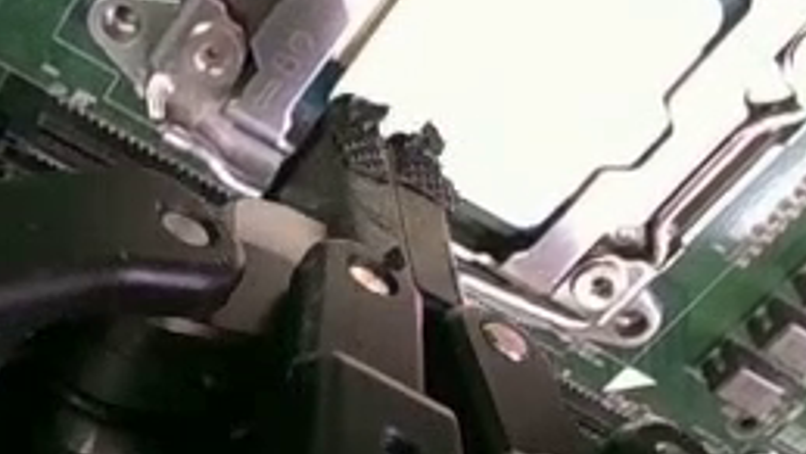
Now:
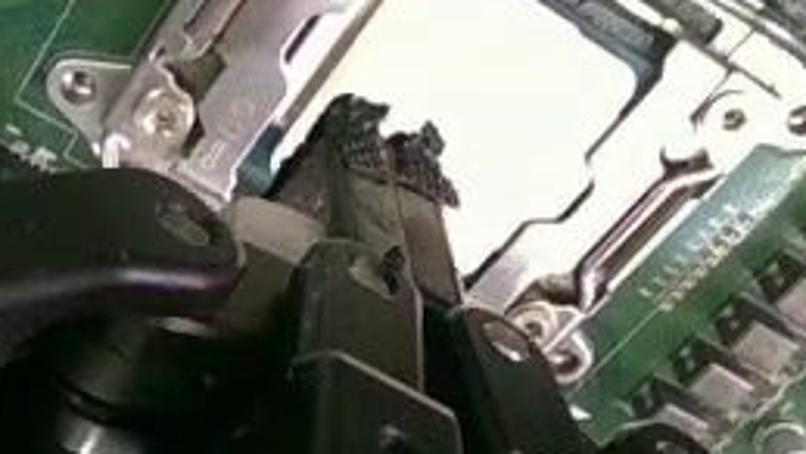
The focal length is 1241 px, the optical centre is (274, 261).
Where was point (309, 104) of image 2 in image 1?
[371, 38]
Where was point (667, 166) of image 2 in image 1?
[751, 108]
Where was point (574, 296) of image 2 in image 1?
[645, 251]
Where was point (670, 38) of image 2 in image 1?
out of view
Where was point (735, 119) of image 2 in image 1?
out of view
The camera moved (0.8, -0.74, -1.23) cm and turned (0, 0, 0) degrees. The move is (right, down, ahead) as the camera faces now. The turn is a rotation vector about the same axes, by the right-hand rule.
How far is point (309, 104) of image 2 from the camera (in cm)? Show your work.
Match in image 1: (371, 38)
Lens distortion: small
With the camera's turn undone = (371, 38) rotated by (0, 0, 0) degrees = (371, 38)
Shift in y = 38 - 104 = -66 px
Pixels from centre = 38 - 261 = -223 px
Depth = (focal length × move down - pixels from centre × move ahead) / shift = (1241 × (-0.74) - (-223) × (-1.23)) / (-66) = (-918.34 - 274.29) / (-66) = -1192.63 / (-66) = 18.1 cm
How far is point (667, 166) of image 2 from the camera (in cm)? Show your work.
Match in image 1: (751, 108)
Lens distortion: small
With the camera's turn undone = (751, 108) rotated by (0, 0, 0) degrees = (751, 108)
Shift in x = 751 - 667 = 84 px
Pixels from centre = 751 - 274 = 477 px
Depth = (focal length × move right - pixels from centre × move ahead) / shift = (1241 × 0.8 - 477 × (-1.23)) / 84 = (992.8 - (-586.71)) / 84 = 1579.51 / 84 = 18.8 cm
